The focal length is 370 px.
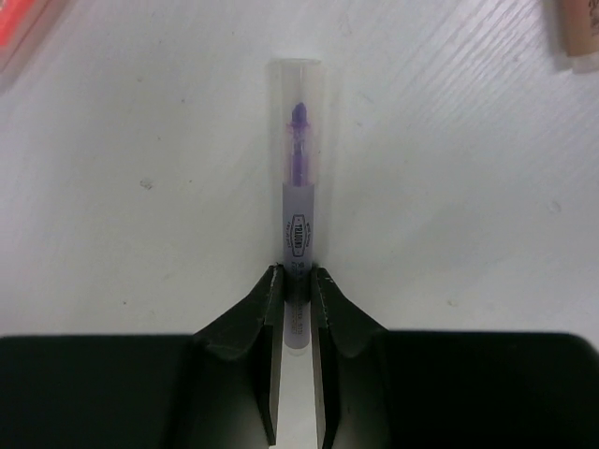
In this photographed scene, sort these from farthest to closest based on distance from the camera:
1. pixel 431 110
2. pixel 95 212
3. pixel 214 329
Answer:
pixel 95 212 > pixel 431 110 > pixel 214 329

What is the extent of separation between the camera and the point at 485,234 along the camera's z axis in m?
0.138

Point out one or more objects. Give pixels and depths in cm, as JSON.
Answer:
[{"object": "pen", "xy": [298, 187], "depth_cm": 12.7}]

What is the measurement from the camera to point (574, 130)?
0.118 m

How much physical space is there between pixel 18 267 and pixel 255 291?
0.117 meters

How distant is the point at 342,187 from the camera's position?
132 mm

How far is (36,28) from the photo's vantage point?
0.369 feet

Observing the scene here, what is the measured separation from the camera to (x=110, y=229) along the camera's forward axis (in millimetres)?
146

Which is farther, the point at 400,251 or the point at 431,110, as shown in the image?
the point at 400,251

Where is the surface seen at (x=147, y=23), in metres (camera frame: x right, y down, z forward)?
(-0.045, -0.060, 0.110)

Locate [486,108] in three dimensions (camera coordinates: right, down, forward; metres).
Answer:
(0.060, -0.037, 0.116)

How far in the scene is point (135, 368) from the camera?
3.2 cm

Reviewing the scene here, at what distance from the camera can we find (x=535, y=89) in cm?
11.3

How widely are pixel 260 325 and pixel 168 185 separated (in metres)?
0.074

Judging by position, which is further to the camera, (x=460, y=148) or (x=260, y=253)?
(x=260, y=253)

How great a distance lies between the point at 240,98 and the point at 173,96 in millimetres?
22

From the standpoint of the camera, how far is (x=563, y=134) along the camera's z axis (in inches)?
4.68

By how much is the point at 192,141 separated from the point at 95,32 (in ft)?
0.140
